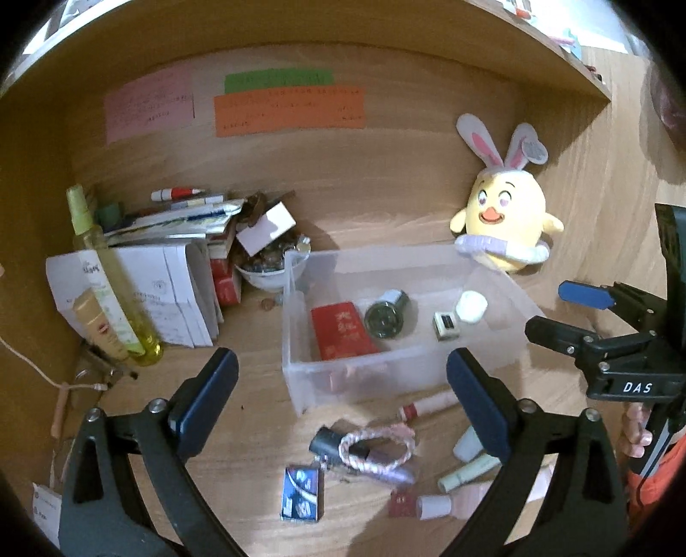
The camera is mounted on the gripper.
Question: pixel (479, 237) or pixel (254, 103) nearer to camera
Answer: pixel (254, 103)

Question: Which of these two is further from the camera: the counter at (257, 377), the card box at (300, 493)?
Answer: counter

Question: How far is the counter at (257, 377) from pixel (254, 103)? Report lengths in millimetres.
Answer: 339

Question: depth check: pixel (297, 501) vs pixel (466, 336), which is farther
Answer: pixel (466, 336)

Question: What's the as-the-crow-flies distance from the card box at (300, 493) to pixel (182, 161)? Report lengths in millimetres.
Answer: 405

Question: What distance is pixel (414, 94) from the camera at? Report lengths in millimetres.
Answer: 322

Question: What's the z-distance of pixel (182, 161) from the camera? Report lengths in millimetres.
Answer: 292

